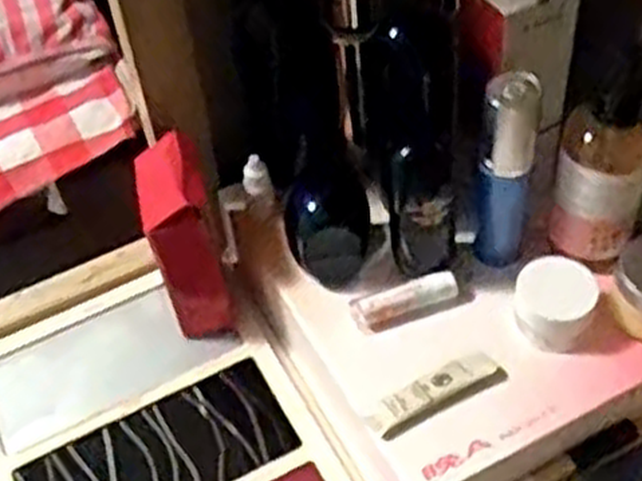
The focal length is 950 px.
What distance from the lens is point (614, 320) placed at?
60.0cm

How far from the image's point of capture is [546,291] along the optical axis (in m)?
0.597

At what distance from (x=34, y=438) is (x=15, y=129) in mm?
737

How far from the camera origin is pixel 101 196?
1.316 metres

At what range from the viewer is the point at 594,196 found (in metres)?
0.589

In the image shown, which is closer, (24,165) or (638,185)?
(638,185)

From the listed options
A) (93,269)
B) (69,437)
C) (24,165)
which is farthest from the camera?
(24,165)

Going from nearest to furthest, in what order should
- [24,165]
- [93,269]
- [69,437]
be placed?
[69,437] < [93,269] < [24,165]

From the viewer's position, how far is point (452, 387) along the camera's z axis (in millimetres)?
581

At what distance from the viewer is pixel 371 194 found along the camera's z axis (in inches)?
27.16

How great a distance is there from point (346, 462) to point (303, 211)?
0.168 metres

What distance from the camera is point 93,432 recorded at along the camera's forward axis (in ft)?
2.150

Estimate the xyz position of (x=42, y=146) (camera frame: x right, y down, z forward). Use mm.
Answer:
(-364, -122, 1234)

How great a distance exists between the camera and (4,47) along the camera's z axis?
1241 millimetres

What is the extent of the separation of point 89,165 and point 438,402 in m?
0.817

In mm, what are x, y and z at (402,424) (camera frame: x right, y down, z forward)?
(49, 110, 569)

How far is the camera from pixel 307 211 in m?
0.609

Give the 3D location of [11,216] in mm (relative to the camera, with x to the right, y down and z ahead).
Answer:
(-417, -32, 1275)

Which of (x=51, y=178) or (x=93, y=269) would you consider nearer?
(x=93, y=269)

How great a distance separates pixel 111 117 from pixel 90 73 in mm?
113

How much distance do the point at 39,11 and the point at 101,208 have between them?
0.278 metres

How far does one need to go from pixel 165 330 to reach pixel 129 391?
2.05 inches

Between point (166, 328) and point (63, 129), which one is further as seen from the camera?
point (63, 129)
